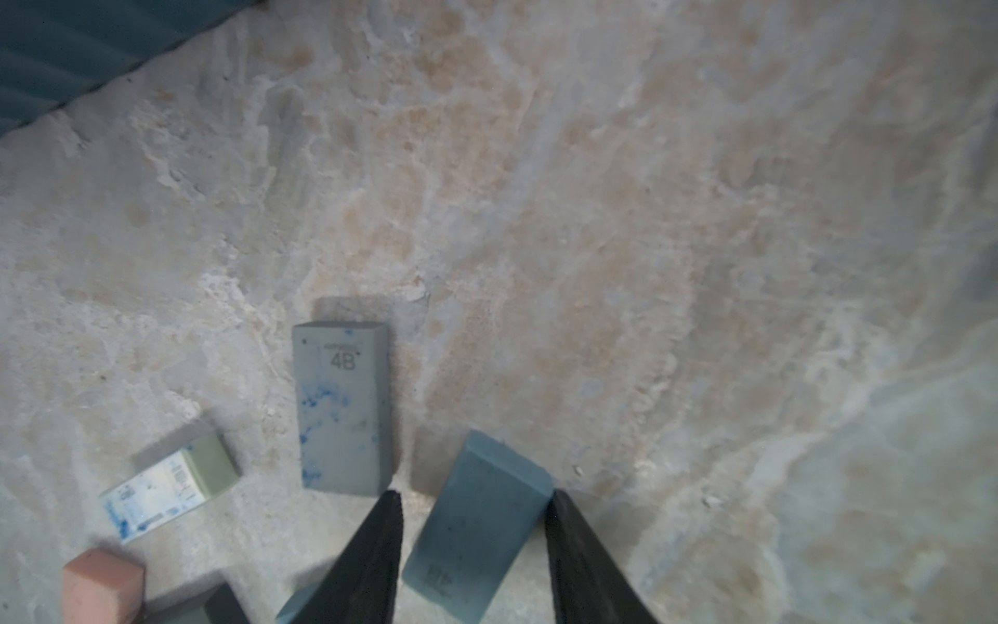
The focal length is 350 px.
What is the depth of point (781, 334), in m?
0.082
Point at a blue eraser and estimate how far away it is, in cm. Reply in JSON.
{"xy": [497, 490], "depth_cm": 9.0}
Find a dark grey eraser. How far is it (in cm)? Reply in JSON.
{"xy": [341, 352], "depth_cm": 9.3}
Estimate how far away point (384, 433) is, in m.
0.098
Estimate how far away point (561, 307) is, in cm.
9.1
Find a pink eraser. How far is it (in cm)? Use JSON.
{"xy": [102, 581], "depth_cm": 12.1}
